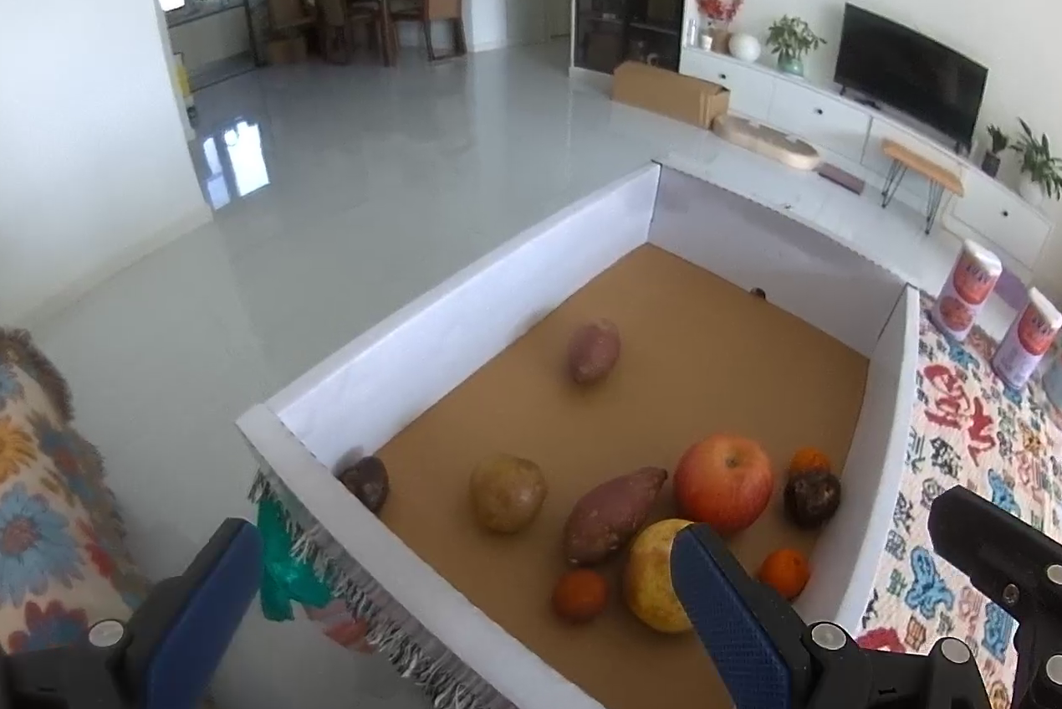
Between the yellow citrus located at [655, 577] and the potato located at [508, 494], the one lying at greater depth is the potato.
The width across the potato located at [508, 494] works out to 4.7 cm.
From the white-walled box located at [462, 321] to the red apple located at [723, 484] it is 20.5 cm.
